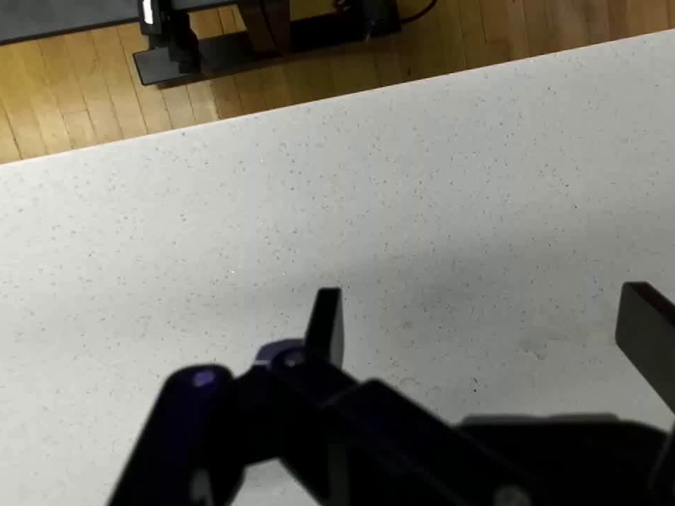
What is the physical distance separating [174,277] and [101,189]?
0.10 metres

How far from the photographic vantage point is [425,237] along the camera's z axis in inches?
19.71

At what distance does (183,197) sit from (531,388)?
0.41 meters

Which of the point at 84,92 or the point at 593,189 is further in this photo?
the point at 84,92

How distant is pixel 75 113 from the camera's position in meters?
1.29

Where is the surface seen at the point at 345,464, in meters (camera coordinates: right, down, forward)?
(0.002, 0.038, 0.093)

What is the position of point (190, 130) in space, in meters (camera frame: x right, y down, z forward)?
(-0.128, -0.108, 0.463)

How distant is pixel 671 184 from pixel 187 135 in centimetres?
48.5

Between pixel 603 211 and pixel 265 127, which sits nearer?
pixel 265 127

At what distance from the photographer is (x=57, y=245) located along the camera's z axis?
0.47 metres

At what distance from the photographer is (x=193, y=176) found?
47.2 centimetres

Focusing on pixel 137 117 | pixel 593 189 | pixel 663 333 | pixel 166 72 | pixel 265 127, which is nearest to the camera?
pixel 663 333

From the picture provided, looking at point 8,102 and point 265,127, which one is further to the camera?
point 8,102

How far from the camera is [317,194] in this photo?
48.4cm

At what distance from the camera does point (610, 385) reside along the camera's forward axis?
0.55 m

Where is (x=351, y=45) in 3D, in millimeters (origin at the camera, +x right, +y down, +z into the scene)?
(37, -539, 1327)

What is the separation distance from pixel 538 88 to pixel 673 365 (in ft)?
1.37

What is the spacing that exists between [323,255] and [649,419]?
1.394 feet

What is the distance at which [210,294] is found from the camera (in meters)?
0.49

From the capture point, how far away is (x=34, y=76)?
1.27 metres

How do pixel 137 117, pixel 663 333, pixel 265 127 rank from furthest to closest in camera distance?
pixel 137 117 > pixel 265 127 > pixel 663 333

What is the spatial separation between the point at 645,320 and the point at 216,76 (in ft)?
4.25

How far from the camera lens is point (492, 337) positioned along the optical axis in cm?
52.9
